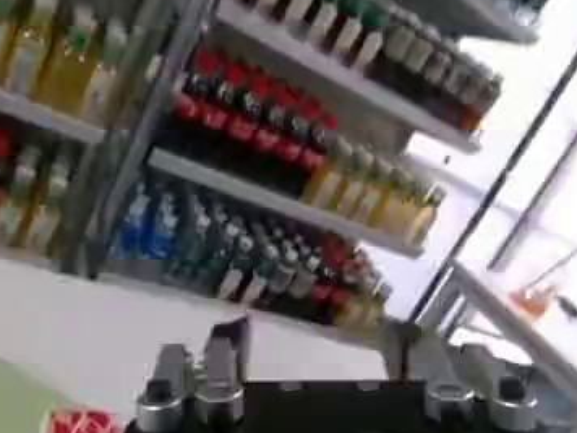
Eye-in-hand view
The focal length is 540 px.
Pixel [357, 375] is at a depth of 0.6 meters.
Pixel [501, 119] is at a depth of 2.3 meters.
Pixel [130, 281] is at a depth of 1.3 meters.
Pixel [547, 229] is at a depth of 2.8 meters.
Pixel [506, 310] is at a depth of 1.3 meters.
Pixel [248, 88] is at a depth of 1.3 meters.
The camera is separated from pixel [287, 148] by 1.3 meters.
